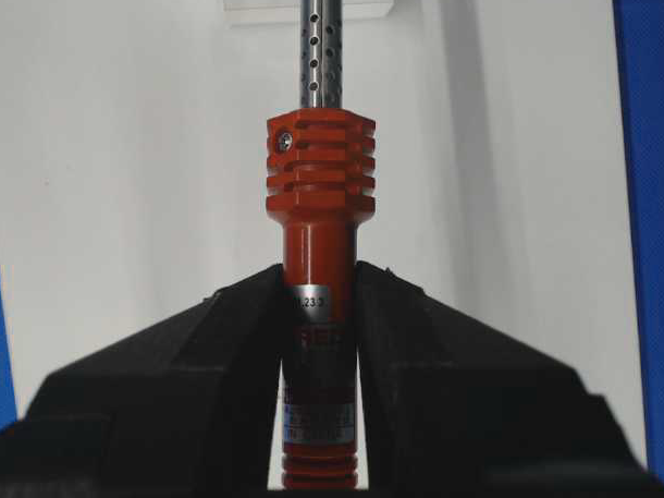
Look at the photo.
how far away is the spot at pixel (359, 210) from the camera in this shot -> The depth is 0.15 meters.
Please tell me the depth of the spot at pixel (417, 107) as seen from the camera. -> Its depth is about 0.26 meters.
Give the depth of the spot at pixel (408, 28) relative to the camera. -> 0.26 meters from the camera.
